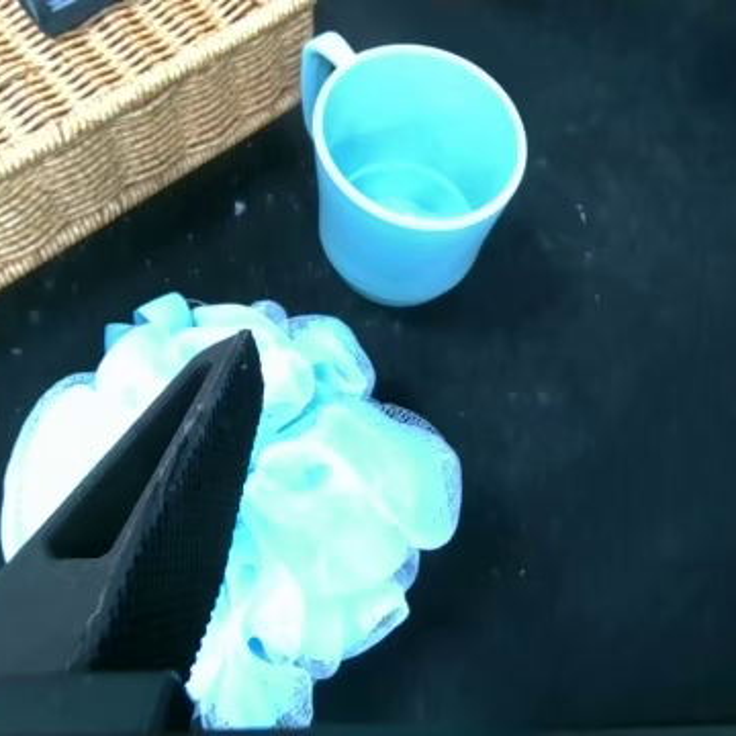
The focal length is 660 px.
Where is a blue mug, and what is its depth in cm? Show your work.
Location: (411, 119)
Opposite edges: (415, 46), (415, 303)
Apparent size = 303 - 46 = 257 px
True size ≈ 10.5 cm
Distance = focal length · true size / apparent size = 660 · 10.5 / 257 = 27.0 cm
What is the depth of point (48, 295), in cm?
28.9
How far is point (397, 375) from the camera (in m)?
0.31
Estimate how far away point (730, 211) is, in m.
0.37
